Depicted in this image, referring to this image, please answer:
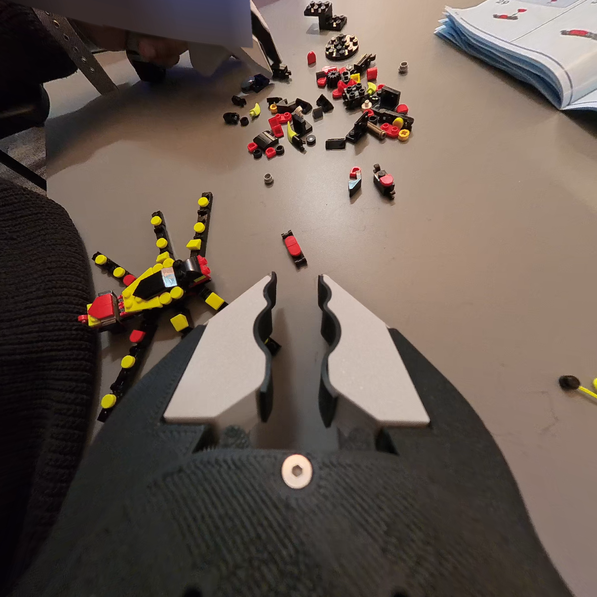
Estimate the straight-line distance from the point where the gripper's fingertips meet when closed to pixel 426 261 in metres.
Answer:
0.082

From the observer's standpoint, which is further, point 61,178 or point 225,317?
point 61,178

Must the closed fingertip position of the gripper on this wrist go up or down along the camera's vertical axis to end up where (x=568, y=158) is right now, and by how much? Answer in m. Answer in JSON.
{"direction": "up", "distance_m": 0.077}

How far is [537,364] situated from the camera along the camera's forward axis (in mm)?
130

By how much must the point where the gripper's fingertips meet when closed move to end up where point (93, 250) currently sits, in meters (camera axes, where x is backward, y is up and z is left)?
(-0.061, 0.027, 0.175)

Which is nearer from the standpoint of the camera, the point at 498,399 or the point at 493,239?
the point at 498,399

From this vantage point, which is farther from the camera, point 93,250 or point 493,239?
point 93,250

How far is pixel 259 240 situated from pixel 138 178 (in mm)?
147

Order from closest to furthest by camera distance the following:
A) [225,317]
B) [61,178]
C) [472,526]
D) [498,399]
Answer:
[472,526] → [225,317] → [498,399] → [61,178]

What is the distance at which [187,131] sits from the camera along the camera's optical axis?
0.803 feet

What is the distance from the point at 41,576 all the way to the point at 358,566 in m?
0.051

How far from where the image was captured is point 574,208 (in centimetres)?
15.3

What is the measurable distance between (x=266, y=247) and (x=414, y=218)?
10.5cm

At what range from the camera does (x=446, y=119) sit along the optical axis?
193 mm

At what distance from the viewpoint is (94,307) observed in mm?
162

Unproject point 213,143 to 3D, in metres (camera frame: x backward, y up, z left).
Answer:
(-0.233, 0.144, 0.079)

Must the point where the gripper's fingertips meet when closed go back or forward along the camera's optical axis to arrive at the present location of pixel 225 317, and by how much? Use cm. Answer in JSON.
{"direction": "back", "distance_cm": 5.5}

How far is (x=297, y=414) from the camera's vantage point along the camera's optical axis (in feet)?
0.467

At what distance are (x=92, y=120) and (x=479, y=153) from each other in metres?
0.387

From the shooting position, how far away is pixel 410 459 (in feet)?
0.182

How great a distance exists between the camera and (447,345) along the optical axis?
5.52 inches

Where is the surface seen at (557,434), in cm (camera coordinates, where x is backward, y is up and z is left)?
(-11.9, -6.4, -12.2)

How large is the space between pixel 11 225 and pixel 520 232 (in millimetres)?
371

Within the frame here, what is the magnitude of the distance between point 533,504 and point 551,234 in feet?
0.470

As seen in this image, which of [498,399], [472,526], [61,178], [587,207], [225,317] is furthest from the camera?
[61,178]

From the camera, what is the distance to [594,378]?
123 millimetres

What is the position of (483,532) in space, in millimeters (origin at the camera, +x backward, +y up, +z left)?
(-42, -40, -31)
